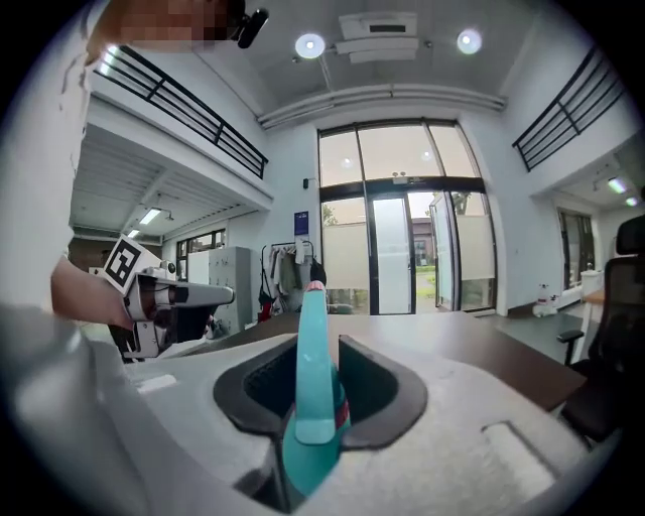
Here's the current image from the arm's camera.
Prompt: Distance of point (307, 157) relative to point (419, 164) in m? Answer in JSON.
Response: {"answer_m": 2.23}

Prompt: Figure out whether point (385, 163) or point (457, 229) is nearer the camera. Answer in JSON.
Response: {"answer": "point (457, 229)"}

Prompt: Depth to point (307, 157), please. [m] Answer in JSON.
Response: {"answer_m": 2.75}

Prompt: From this vantage point, how far off is point (419, 164) in m? Answer in JSON.
Response: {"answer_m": 2.42}

Prompt: Point (234, 239) or point (235, 329), farther from camera? Answer in JSON.
Response: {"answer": "point (234, 239)"}

Prompt: How far is point (294, 298) from me, looking through this camera in m? Answer in JSON.
Response: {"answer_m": 2.66}

